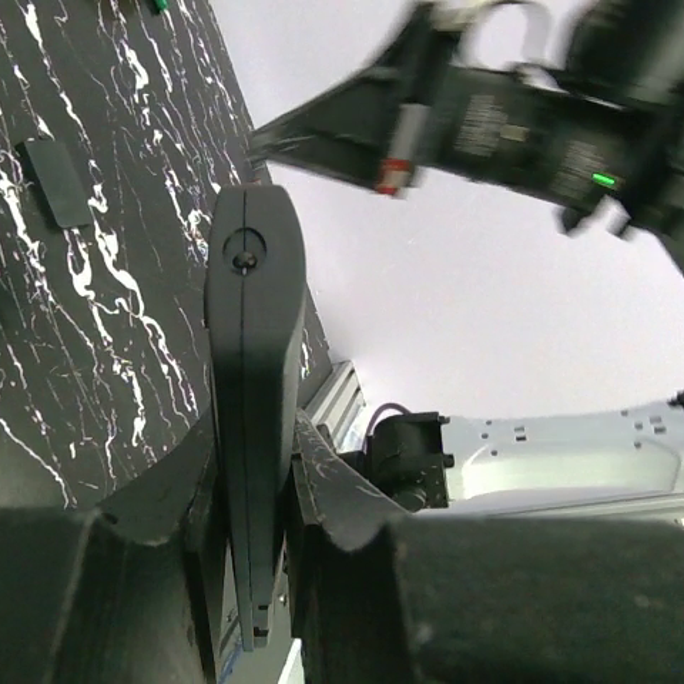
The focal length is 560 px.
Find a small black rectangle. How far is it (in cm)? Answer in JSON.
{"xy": [47, 157], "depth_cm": 35.0}
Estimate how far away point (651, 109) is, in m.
0.279
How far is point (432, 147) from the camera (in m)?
0.307
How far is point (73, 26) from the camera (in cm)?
41.8
